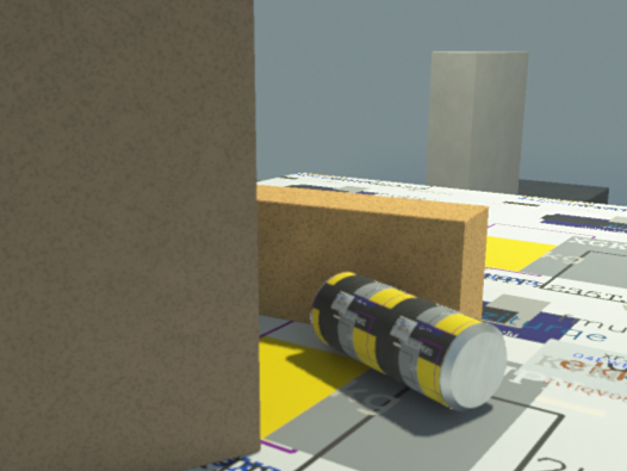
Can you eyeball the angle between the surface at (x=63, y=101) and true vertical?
0°
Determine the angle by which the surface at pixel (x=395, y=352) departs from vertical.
5°
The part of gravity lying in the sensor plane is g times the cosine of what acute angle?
13°
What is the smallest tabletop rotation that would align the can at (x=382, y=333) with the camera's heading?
35°
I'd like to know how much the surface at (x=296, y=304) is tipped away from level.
90°
